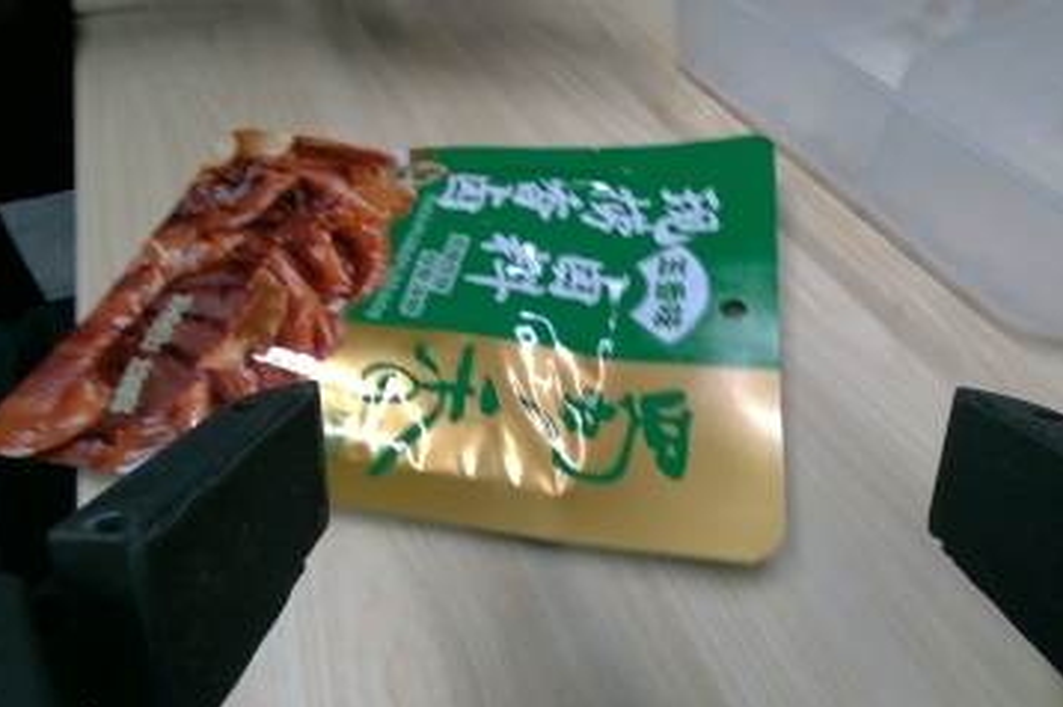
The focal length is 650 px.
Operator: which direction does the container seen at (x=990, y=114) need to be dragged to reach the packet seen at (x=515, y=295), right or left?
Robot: left
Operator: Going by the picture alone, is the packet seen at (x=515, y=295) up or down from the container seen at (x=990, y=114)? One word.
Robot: down
